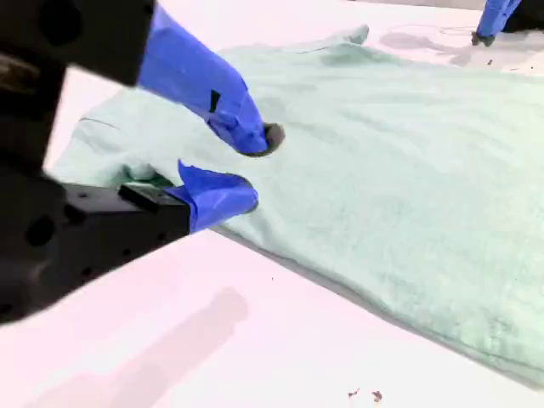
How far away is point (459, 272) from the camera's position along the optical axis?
20.1 cm

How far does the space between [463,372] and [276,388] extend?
0.301ft

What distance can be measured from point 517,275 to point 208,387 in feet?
0.609

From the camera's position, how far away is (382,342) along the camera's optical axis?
0.579ft

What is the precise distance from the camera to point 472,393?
15.5 centimetres

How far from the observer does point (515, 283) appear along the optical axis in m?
0.193

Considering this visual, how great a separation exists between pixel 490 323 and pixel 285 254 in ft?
0.403

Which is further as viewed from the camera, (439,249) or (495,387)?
(439,249)

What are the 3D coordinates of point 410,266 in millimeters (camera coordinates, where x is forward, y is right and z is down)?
(208, 85, 36)

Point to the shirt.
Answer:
(409,169)

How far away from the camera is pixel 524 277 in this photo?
0.195 metres

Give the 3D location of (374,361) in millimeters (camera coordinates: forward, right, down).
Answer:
(169, 51, 78)

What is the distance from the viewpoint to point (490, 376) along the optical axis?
0.523 feet

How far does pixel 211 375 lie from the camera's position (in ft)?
0.562

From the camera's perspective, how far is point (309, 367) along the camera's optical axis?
17.0 centimetres

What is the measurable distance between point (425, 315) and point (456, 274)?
3.5cm
